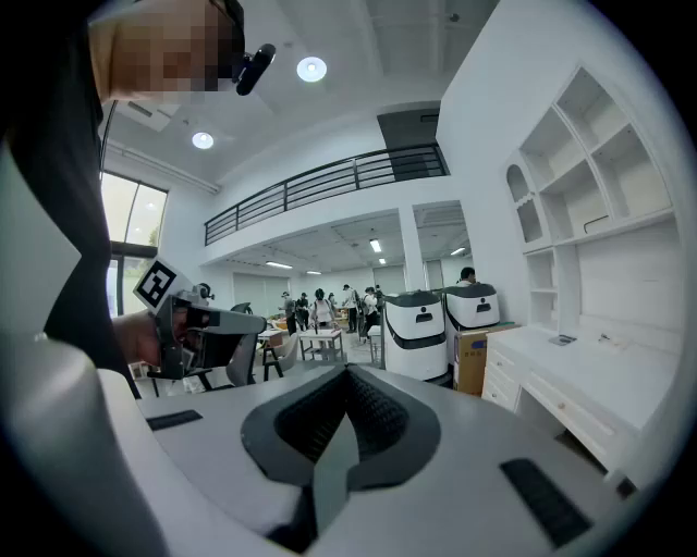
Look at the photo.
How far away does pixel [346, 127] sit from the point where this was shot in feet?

9.4 feet

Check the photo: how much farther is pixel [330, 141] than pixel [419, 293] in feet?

4.9 feet

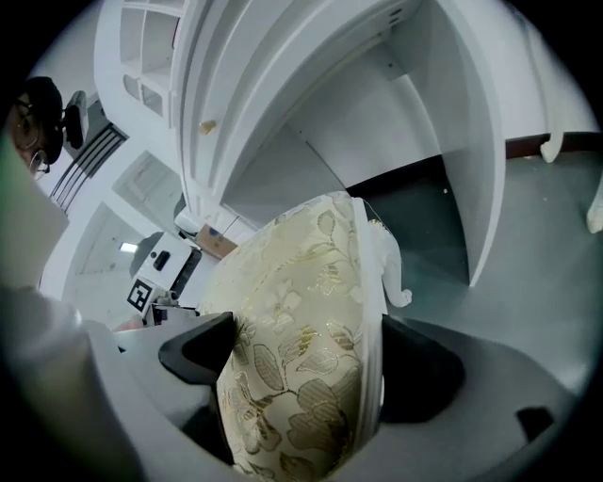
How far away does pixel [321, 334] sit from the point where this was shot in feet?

0.2 feet

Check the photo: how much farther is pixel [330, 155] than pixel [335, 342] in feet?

1.5 feet

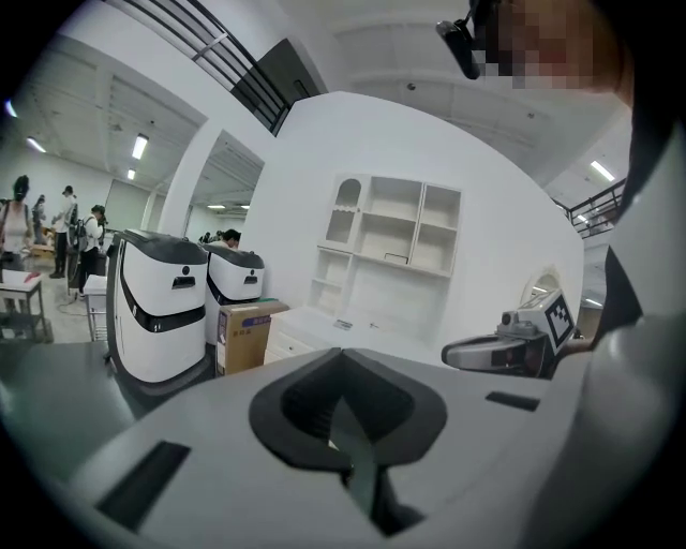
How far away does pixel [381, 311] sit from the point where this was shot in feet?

4.3 feet

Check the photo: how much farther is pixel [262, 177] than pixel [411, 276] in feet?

2.2 feet

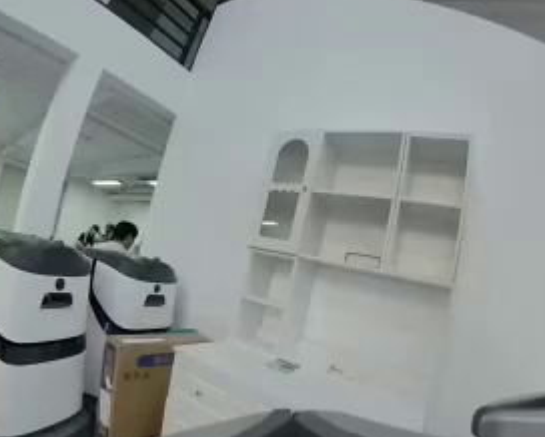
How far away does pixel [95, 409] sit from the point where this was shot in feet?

4.4 feet

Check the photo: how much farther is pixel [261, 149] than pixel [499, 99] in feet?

2.3 feet

